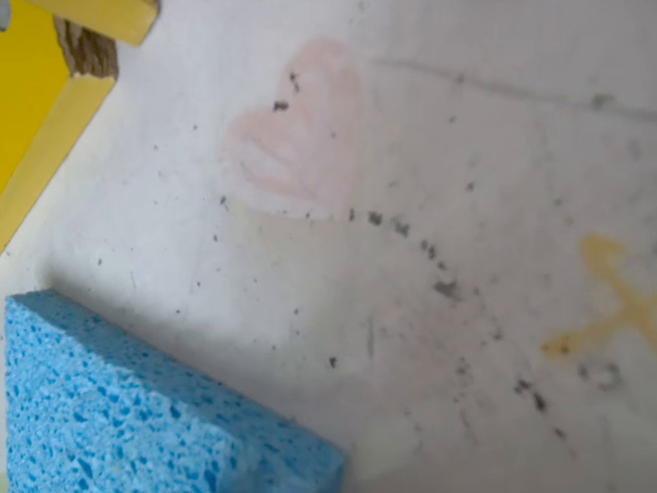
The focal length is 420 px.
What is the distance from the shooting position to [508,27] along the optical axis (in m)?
0.075

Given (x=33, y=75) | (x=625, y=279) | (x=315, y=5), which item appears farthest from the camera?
(x=33, y=75)

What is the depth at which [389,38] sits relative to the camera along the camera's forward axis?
8.4 cm

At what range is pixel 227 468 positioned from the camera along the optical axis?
0.083m

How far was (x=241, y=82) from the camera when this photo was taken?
3.87 inches

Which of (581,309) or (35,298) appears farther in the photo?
(35,298)

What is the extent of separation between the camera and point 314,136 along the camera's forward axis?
0.091 metres

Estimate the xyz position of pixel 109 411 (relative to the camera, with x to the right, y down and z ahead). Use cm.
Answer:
(-5.8, 4.1, 10.0)

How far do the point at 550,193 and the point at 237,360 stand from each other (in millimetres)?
74

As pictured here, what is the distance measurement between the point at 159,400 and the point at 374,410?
0.050 metres

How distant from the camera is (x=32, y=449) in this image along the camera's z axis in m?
0.118

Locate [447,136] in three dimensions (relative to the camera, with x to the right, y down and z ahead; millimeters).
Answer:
(20, -17, 80)

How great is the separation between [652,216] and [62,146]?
143 millimetres

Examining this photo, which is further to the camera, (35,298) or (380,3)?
(35,298)

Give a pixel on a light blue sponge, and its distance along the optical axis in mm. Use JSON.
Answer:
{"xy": [125, 435], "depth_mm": 97}

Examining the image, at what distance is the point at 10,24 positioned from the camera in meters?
0.119

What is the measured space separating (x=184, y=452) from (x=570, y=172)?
0.293 ft

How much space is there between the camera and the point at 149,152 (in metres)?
0.113

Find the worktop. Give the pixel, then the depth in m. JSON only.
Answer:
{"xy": [528, 164], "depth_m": 0.074}
